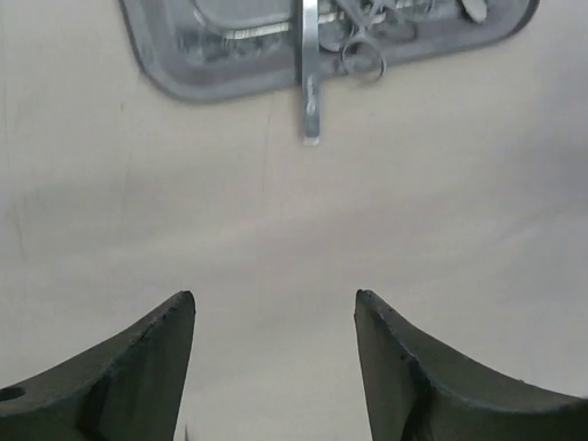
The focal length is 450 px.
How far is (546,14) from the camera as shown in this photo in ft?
0.922

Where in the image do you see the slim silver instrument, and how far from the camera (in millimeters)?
[310,57], 258 millimeters

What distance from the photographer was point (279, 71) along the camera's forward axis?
25.9 centimetres

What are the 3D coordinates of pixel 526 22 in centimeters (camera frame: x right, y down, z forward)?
(14.7, -12.6, 27.9)

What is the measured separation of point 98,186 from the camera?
253 mm

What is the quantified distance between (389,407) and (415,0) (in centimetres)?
24.5

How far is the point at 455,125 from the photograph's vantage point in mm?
282

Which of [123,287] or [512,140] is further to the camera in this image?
[512,140]

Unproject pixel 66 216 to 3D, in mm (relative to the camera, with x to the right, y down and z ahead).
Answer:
(-129, -2, 253)

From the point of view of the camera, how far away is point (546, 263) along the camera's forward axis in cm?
30.7

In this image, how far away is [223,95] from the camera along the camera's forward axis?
0.256 metres

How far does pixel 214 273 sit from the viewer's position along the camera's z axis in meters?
0.271

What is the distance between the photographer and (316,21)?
10.15 inches

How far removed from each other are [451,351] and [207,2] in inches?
9.04

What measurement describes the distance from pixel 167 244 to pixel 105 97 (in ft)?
0.291

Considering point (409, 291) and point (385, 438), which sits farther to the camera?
point (409, 291)

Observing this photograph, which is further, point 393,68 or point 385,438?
point 393,68

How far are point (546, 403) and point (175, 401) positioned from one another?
0.095m
